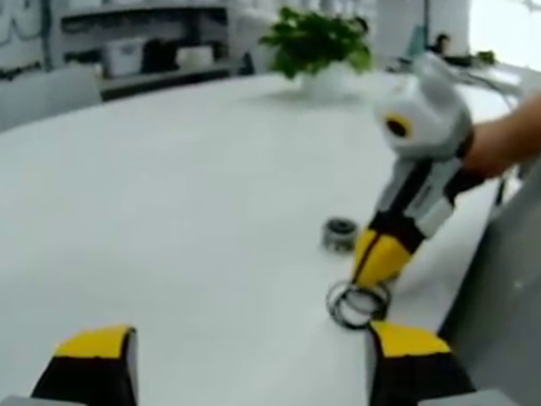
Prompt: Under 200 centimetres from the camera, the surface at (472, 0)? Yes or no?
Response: no

